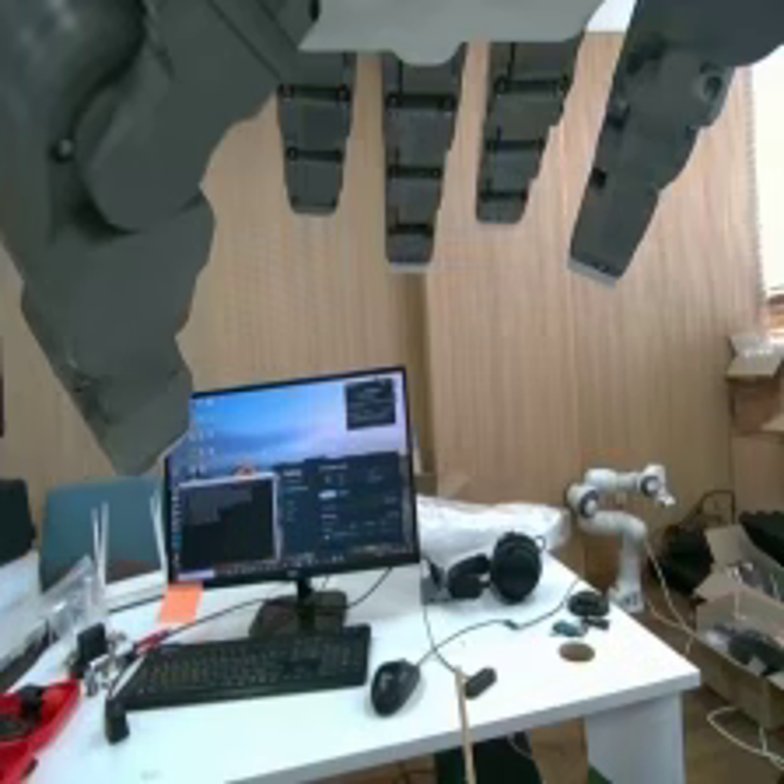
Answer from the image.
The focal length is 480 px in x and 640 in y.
Input: In this image, which is closer: the mouse or the dark stand at 309,610?
Output: The mouse.
Input: The monitor — how long is it?
Output: Roughly 531 mm.
Input: How much distance separates the camera from the monitor?
Output: Roughly 1036 mm.
